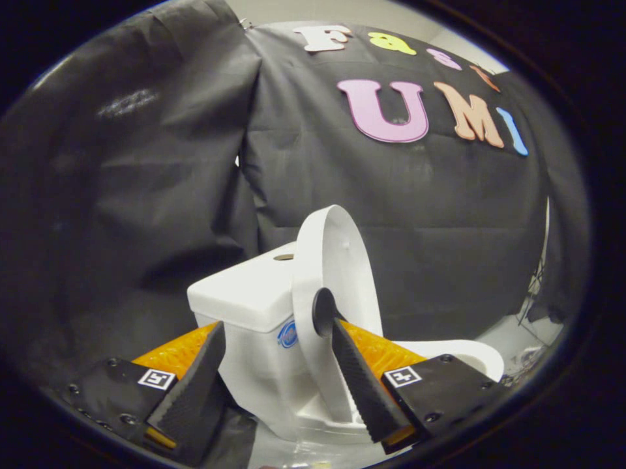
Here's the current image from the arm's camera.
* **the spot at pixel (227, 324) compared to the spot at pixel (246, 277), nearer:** spot at pixel (227, 324)
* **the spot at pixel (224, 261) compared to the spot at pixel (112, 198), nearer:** spot at pixel (112, 198)
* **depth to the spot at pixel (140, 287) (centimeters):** 23.2
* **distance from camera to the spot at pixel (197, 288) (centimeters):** 20.7
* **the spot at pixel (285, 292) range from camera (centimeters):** 20.5
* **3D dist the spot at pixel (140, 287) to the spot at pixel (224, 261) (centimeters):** 20.1
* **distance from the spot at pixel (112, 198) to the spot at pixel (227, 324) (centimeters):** 27.6
